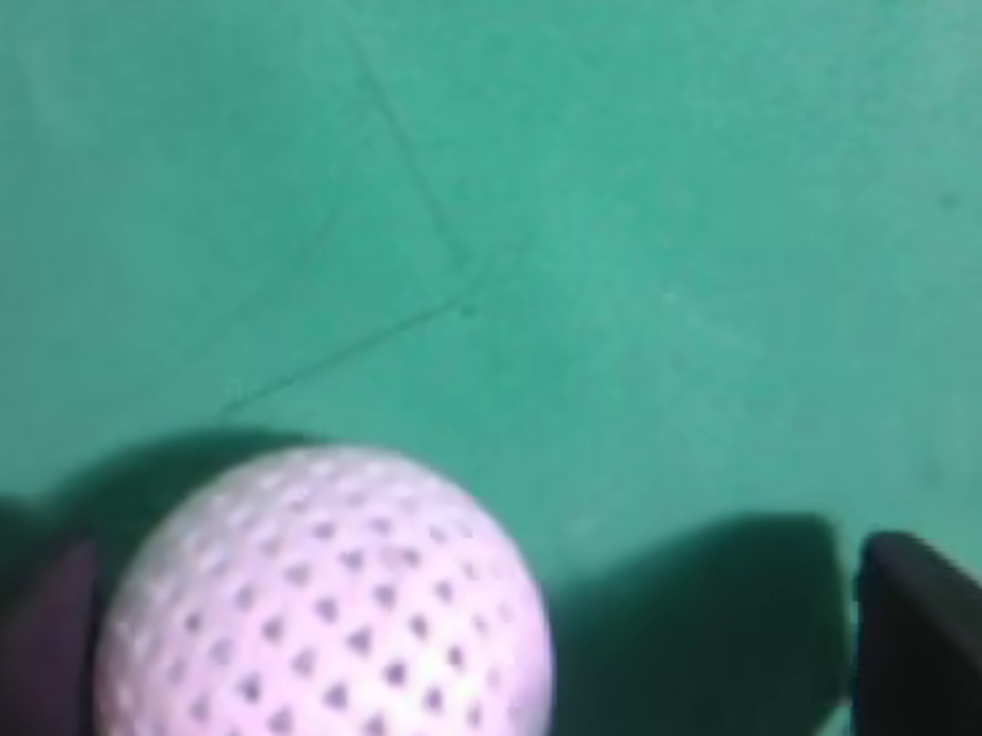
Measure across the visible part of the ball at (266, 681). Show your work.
Real size ≈ 4.0 cm
Edge pixels: (98, 681), (553, 681)
Apparent size = 553 − 98 = 455 px
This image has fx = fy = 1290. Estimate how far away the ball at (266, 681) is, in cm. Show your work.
Depth = focal length × real size / apparent size = 1290 × 4.0 / 455 = 11.3 cm
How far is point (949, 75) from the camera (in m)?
0.128
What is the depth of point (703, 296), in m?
0.134
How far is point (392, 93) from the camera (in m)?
0.135
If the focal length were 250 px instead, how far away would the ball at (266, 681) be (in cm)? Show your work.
Depth = focal length × real size / apparent size = 250 × 4.0 / 455 = 2.2 cm
